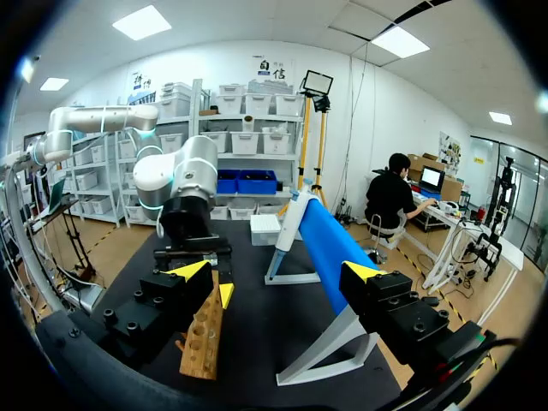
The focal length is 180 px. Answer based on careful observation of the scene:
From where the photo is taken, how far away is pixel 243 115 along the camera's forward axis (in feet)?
5.426

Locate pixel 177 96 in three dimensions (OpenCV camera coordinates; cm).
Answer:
(-109.0, -113.4, 151.0)

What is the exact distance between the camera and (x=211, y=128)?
2069 millimetres

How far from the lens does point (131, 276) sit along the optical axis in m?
0.376

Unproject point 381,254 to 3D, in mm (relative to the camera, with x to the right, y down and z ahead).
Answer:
(1181, 620, 1747)

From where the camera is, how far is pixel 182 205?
21.8cm

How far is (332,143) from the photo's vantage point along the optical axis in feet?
7.845

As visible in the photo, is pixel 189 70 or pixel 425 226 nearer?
pixel 189 70

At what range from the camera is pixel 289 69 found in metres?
1.991

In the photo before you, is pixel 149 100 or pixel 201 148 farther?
pixel 149 100

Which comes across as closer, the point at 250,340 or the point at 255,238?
the point at 250,340

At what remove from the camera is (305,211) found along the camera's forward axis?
1.097 feet

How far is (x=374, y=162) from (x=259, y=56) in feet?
7.728

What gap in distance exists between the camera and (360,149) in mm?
2476

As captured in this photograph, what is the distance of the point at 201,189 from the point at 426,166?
7.436 ft

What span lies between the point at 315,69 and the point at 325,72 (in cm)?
15.6

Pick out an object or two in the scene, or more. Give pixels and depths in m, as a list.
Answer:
- white pipette (287,228): 0.334 m
- rack (204,335): 0.214 m
- blue stand (325,244): 0.226 m

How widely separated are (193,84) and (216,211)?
1.467 meters
